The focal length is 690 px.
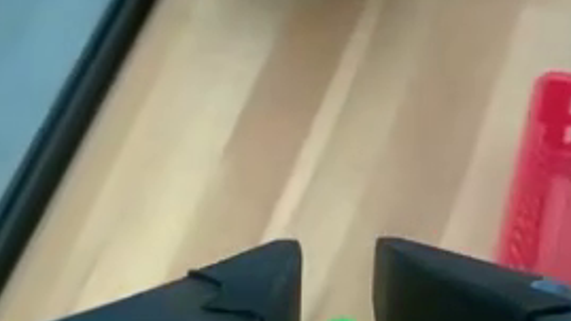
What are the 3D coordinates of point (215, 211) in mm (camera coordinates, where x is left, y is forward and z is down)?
(41, 405, 30)

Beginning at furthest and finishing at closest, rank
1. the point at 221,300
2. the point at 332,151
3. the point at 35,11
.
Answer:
the point at 35,11
the point at 332,151
the point at 221,300

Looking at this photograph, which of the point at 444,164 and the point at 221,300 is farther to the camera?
the point at 444,164

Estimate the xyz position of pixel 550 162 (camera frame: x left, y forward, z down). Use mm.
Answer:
(-138, 360, 1)

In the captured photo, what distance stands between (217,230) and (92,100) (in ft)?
0.433

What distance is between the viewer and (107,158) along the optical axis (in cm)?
44.0

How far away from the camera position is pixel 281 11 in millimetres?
452

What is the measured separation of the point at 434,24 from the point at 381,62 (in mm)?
40

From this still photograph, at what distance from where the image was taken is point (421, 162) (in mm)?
384

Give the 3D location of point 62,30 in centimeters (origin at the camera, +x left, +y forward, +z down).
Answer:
(55.2, 168.9, -32.0)

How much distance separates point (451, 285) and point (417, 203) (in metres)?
0.300

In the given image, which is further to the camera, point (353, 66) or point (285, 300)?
point (353, 66)

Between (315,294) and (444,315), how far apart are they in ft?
0.960

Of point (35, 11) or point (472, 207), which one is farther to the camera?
point (35, 11)

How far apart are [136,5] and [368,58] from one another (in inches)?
6.61

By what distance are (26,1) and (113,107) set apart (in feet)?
4.837

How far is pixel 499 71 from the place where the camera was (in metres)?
0.394

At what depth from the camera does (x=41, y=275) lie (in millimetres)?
418

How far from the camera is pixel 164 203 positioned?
1.364 feet

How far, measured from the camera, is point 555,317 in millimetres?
64

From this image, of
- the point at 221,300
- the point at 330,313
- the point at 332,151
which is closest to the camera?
the point at 221,300

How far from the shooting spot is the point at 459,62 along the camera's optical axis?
403 mm

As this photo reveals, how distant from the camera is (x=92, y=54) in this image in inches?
18.09
